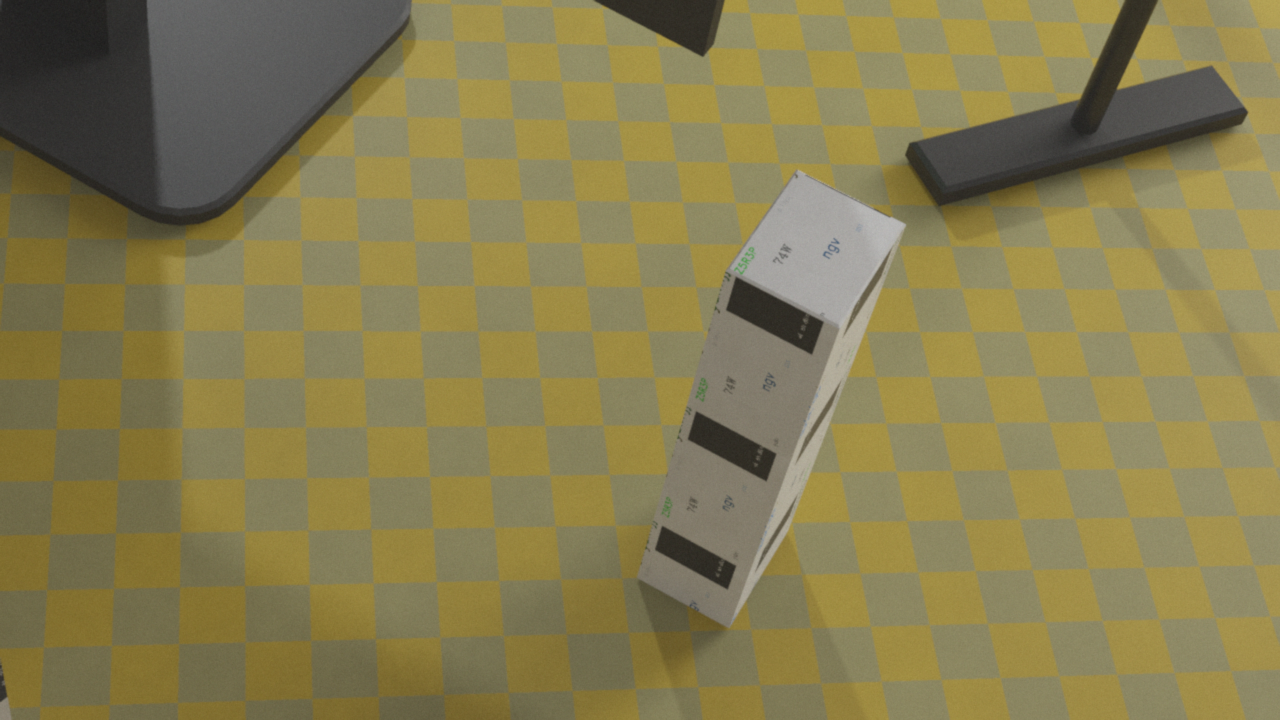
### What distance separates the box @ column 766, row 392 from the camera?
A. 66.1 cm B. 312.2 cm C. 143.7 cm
A

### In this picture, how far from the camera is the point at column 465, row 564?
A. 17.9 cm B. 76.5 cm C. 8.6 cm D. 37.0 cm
B

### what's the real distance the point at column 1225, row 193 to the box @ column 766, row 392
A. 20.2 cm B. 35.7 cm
B

